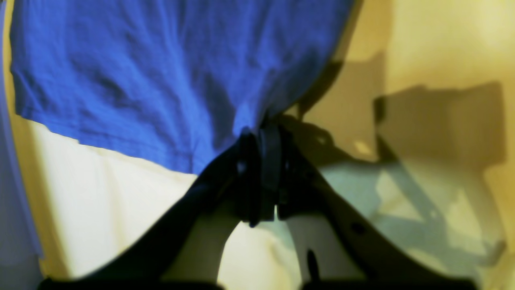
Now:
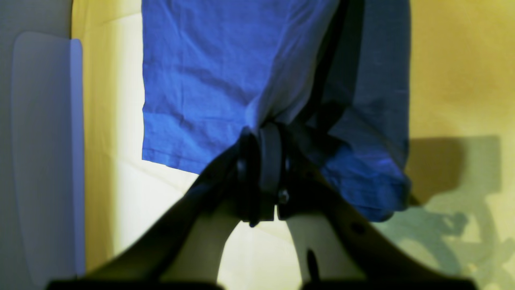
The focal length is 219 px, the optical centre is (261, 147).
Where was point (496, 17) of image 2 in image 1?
out of view
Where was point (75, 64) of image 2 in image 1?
out of view
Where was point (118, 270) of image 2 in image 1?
on the gripper
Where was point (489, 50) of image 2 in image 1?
out of view
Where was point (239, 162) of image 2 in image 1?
on the gripper
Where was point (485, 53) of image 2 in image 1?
out of view
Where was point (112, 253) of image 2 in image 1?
[52, 229]
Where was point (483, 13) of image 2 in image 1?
out of view
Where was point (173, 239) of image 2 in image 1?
on the gripper
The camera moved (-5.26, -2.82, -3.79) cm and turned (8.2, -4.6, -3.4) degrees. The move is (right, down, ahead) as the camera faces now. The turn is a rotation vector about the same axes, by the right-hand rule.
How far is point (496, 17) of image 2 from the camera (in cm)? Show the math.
Same point in image 1: out of view, so can't triangulate
Estimated depth ≈ 11.1 cm
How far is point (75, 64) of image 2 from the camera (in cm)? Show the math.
Same point in image 1: out of view, so can't triangulate
Estimated depth ≈ 42.9 cm
